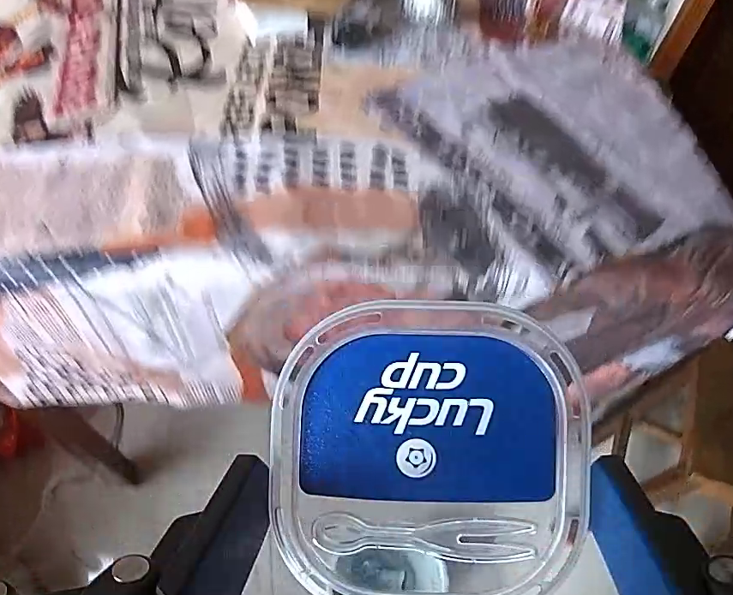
Question: Is the point at (716,20) nearer to the point the photo was taken from than the point at (38,506)? Return a boolean.
Answer: false

Question: Give me the range from the camera to the point at (597,209). Measure in millimetres.
Answer: 348mm

Question: Measure how far the point at (244,383) and the point at (729,544) are from each other. Measure in millimetres.
Answer: 899mm

